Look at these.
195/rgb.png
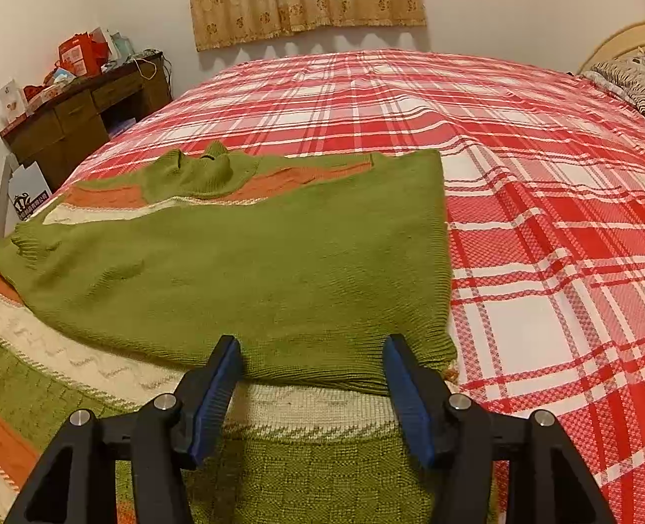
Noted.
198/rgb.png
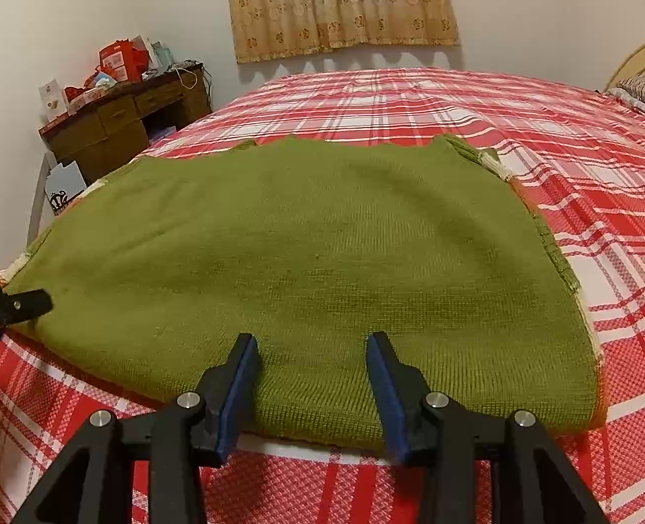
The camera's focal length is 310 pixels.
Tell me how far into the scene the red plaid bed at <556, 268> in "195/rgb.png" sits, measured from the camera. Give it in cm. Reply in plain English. It's 13.5 centimeters away.
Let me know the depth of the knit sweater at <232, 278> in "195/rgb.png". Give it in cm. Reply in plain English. I'd say 15.0 centimeters.
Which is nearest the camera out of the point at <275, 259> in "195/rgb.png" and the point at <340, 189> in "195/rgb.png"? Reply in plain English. Closer: the point at <275, 259> in "195/rgb.png"
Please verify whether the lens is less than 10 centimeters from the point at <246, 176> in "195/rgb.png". nope
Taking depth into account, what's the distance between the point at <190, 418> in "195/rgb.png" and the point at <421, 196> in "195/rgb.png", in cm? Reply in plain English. I get 15.8 centimeters.
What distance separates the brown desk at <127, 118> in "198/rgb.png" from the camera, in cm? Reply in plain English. Somewhere near 115.1 centimeters.
